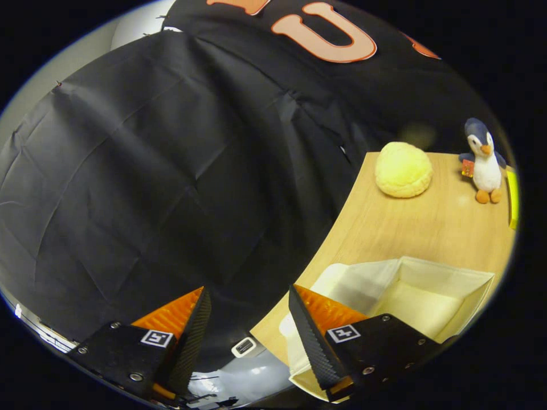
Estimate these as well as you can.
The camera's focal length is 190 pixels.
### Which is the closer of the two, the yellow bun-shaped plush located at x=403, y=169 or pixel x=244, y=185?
yellow bun-shaped plush located at x=403, y=169

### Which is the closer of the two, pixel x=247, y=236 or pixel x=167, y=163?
pixel x=167, y=163

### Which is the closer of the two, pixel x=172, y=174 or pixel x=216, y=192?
pixel x=172, y=174

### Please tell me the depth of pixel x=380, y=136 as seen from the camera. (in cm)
66.8

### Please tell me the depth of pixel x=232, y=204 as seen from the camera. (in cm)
68.6

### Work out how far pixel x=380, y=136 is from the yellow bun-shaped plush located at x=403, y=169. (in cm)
43.6

